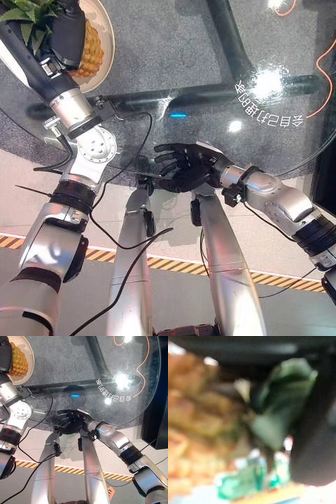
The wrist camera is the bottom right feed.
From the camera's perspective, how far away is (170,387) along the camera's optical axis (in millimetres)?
87

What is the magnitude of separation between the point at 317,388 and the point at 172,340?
51mm

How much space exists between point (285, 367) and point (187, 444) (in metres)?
0.057

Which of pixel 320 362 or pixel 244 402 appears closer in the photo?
pixel 320 362

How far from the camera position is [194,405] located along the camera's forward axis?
8.4 cm

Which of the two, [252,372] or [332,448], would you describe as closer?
[332,448]

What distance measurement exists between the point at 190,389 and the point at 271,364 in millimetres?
43

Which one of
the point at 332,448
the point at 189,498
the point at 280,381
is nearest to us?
the point at 332,448

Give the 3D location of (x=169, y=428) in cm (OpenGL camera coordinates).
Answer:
(-3.6, -0.4, -8.1)

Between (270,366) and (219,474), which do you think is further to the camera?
(219,474)

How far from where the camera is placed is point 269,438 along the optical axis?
0.086 metres

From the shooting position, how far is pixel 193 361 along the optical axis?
87 millimetres

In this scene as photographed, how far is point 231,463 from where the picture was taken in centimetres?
9.0

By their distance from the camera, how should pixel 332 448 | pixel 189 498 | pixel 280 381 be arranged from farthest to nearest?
1. pixel 189 498
2. pixel 280 381
3. pixel 332 448

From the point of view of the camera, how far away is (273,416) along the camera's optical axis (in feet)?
0.262

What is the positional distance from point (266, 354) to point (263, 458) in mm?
56

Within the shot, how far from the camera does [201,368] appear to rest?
0.086 m

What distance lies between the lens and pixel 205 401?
0.086 meters

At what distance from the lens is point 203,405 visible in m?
0.085

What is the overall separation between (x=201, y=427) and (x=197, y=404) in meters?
0.012

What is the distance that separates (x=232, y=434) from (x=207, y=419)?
0.014 metres

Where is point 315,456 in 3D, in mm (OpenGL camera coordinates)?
(26, -15, -61)

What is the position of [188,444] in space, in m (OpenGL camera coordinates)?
(-0.028, -0.012, -0.082)
